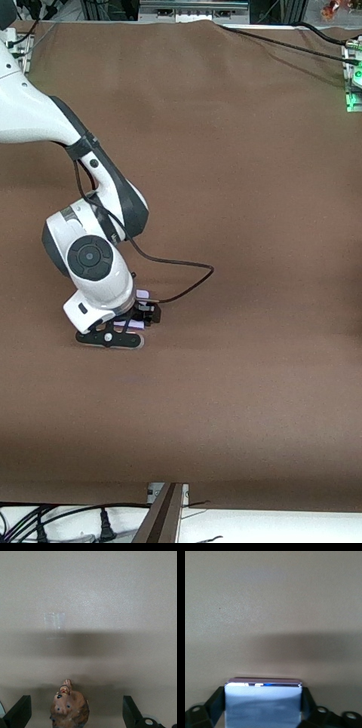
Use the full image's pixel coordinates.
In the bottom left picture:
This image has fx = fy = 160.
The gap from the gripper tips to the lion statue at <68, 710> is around 4.0 centimetres.
